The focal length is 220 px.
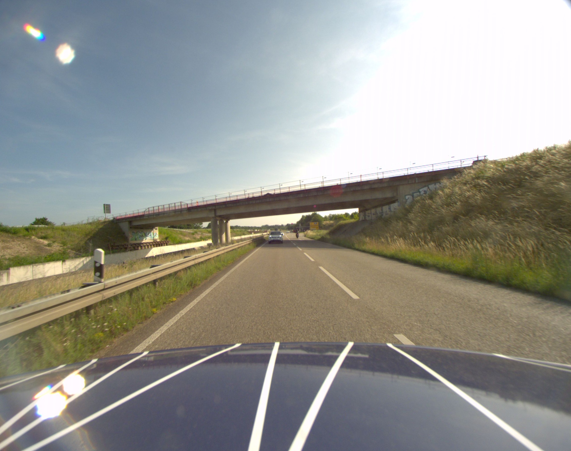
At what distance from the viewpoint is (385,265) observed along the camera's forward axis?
1008cm

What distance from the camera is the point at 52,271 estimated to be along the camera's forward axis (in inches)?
1128

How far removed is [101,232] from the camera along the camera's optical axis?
2076 inches

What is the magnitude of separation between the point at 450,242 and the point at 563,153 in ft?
26.2

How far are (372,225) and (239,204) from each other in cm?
2125

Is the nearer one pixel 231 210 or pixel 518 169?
pixel 518 169

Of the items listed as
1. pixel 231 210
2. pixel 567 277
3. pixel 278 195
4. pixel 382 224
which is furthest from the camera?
pixel 231 210

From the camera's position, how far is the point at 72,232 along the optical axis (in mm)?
47737

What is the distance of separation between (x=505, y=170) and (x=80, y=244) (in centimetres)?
6564

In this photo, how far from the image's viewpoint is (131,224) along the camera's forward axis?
5649 centimetres

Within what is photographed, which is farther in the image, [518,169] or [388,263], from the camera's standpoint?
[518,169]

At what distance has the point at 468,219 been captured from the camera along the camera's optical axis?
1309cm

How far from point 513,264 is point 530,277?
1973 millimetres

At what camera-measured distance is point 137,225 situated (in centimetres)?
5896

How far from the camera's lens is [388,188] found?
89.2 feet

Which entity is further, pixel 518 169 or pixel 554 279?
pixel 518 169

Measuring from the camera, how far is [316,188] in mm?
30362

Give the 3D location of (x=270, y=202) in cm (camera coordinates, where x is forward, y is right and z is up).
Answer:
(3536, -260, 362)

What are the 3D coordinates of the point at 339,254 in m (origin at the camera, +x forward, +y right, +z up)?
(14.55, 3.50, -1.91)

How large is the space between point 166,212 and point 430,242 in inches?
1888

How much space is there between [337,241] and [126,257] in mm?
43150

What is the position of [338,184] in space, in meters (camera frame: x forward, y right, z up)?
(28.93, 6.76, 5.23)

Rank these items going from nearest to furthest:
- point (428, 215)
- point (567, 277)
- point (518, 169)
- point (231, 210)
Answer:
point (567, 277) → point (518, 169) → point (428, 215) → point (231, 210)
